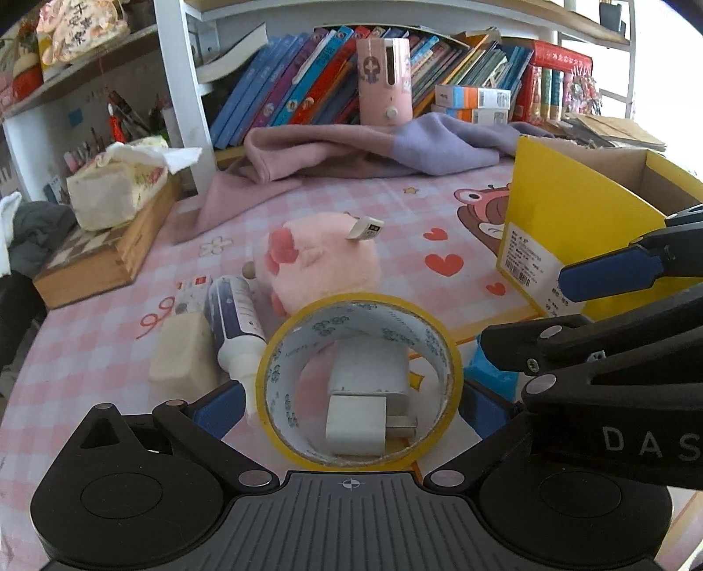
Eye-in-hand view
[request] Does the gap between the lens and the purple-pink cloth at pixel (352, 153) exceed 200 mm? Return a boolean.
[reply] True
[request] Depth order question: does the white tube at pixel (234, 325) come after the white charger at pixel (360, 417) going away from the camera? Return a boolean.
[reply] True
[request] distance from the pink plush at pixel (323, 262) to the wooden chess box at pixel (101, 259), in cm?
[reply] Estimated: 25.9 cm.
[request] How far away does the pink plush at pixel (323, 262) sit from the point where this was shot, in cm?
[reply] It's roughly 18.6 cm from the lens.
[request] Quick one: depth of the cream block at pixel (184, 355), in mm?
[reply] Close to 170 mm.
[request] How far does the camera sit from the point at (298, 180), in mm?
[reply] Looks like 417 mm.
